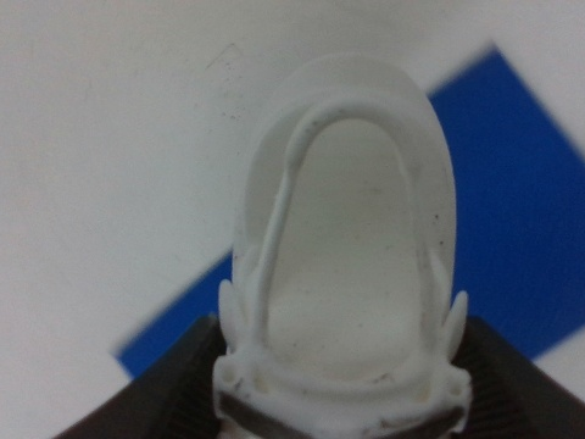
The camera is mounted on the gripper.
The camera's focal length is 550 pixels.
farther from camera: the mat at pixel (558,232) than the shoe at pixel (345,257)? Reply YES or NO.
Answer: YES
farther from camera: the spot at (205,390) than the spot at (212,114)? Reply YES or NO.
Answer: NO
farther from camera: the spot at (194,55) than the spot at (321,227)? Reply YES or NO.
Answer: YES
